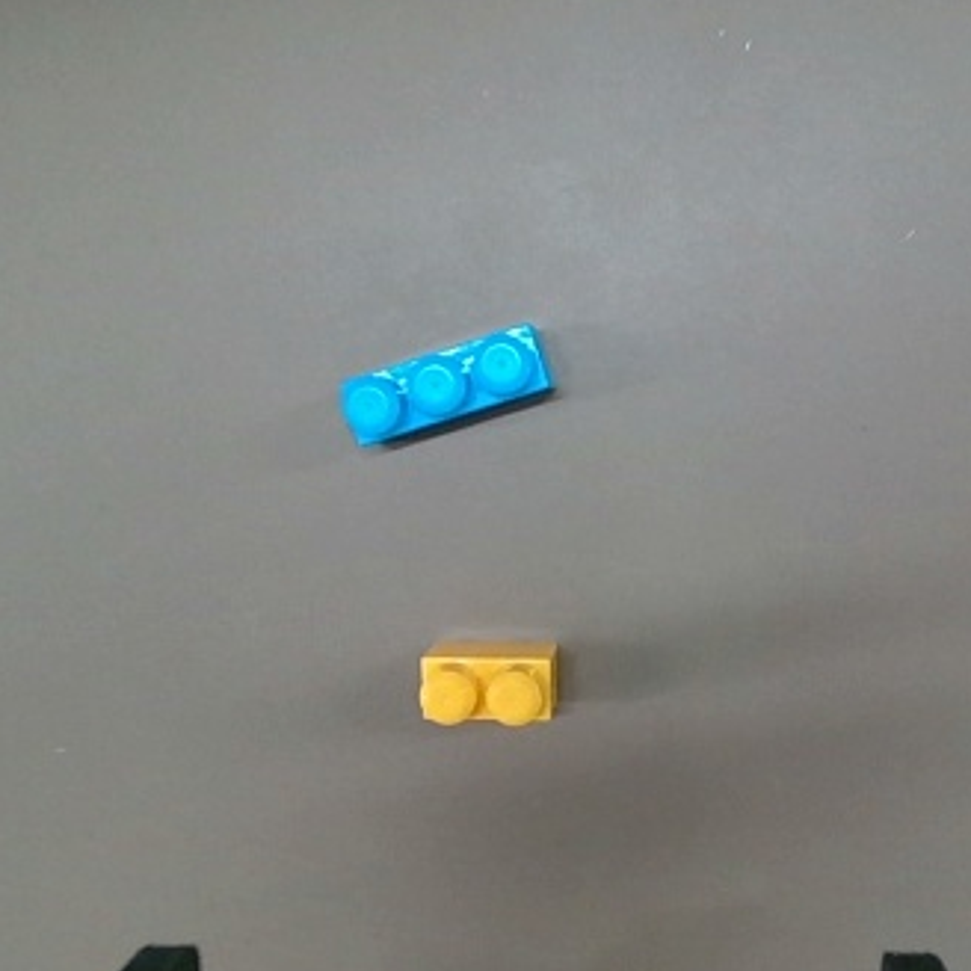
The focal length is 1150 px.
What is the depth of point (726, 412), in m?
0.569
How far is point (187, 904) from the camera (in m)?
0.610
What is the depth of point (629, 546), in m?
0.579
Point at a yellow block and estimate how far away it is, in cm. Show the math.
Position in the image: (469, 679)
Edge pixels: (421, 683), (555, 683)
Size in the image = 555 - 421 = 134 px
Actual size ≈ 6.3 cm
Depth = focal length * actual size / size in the image = 1150 * 6.3 / 134 = 54.1 cm
